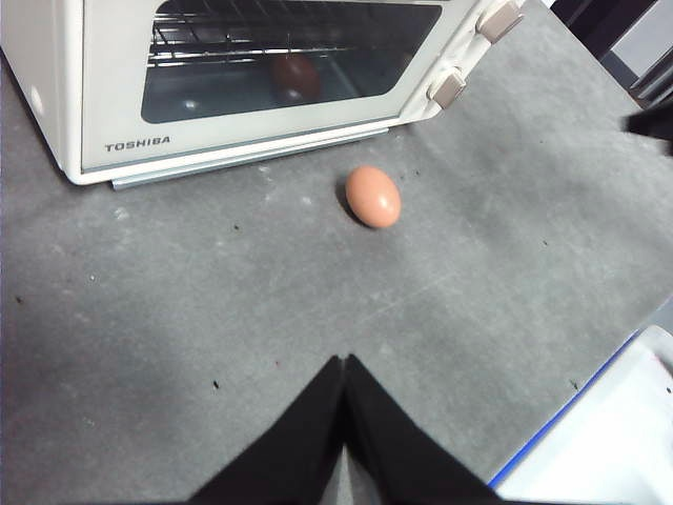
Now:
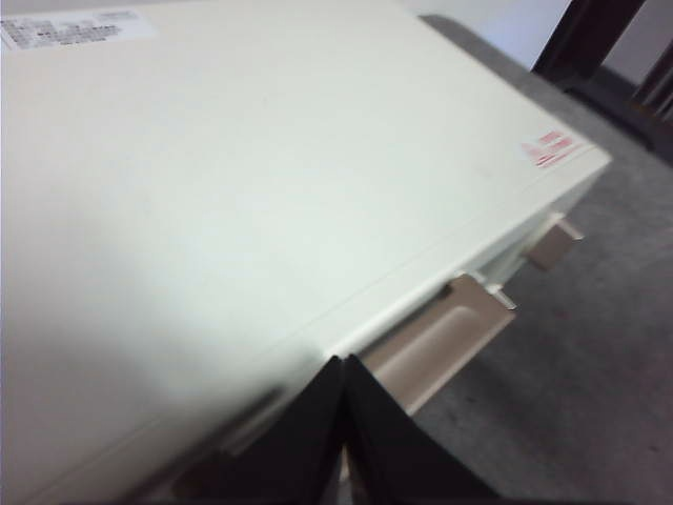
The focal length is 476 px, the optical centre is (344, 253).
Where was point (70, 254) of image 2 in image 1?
out of view
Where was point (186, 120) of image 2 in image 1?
out of view
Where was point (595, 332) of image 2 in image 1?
[526, 170]
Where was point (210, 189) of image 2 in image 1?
out of view
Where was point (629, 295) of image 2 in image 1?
[561, 158]
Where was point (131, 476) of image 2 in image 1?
out of view
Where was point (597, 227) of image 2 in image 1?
[552, 111]
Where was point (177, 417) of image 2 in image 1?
out of view
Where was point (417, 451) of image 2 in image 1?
on the gripper
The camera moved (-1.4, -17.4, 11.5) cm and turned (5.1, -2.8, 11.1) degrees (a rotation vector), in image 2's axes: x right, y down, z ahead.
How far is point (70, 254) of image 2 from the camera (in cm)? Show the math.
In image 1: out of view, so can't triangulate
Depth by eye ~ 14.5 cm
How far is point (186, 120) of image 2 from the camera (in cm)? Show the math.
In image 1: out of view, so can't triangulate
Depth by eye ~ 20.0 cm
